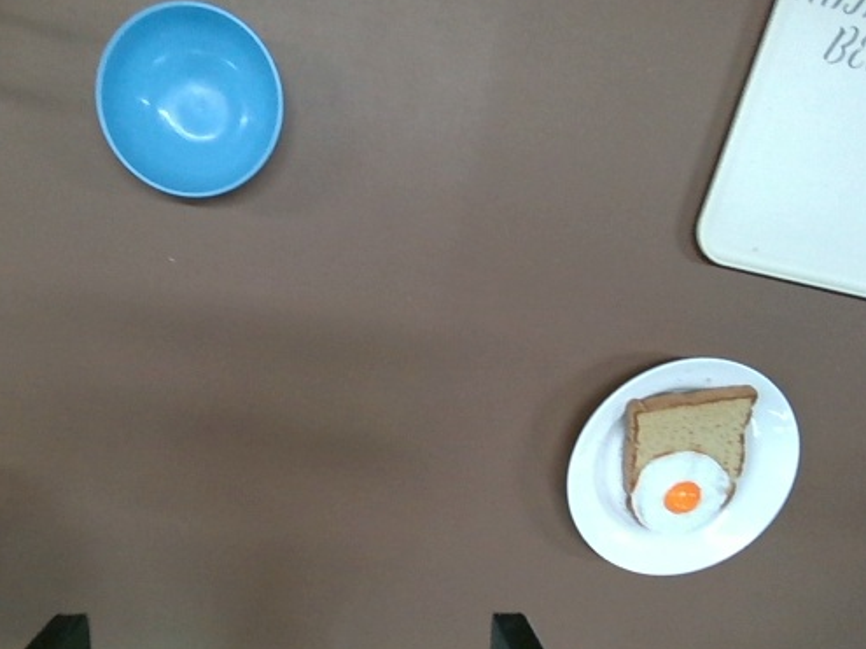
For a two-finger grasp, how wide is the round white plate located at (604, 520) in centimetres? Answer in a sentence.

From the image, the width of the round white plate located at (604, 520) is estimated at 22.4 cm.

how far away is the fried egg located at (683, 490) from the round white plate located at (604, 520)
In centimetres, please. Answer in a sentence.

The round white plate located at (604, 520) and the fried egg located at (683, 490) are 7.8 cm apart.

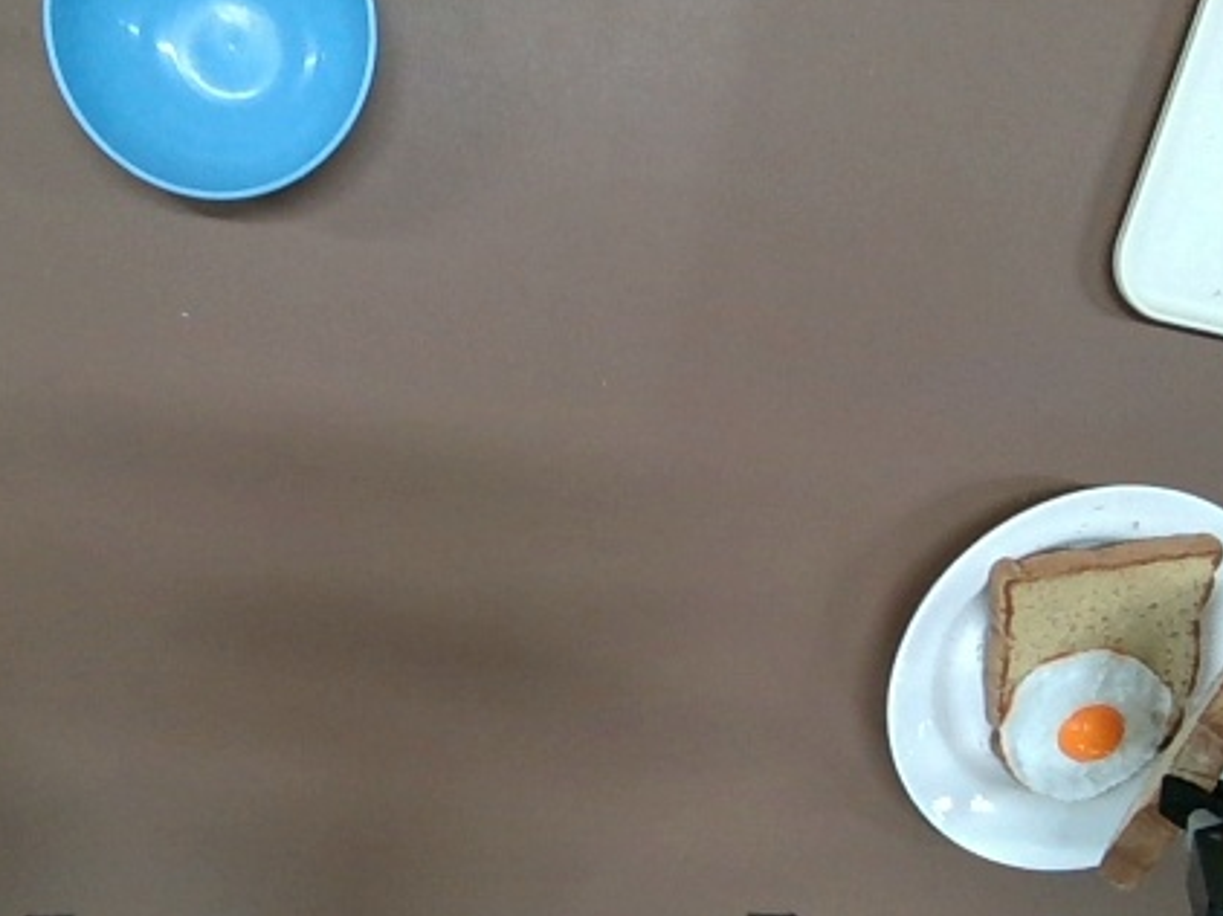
For a two-finger grasp, how wide is the fried egg located at (1094, 717) in centimetres? Answer in a sentence.

From the image, the width of the fried egg located at (1094, 717) is estimated at 8.9 cm.

how far away is the round white plate located at (957, 784) from the fried egg located at (1094, 717)
In centimetres, please. Answer in a sentence.

The fried egg located at (1094, 717) and the round white plate located at (957, 784) are 8.0 cm apart.

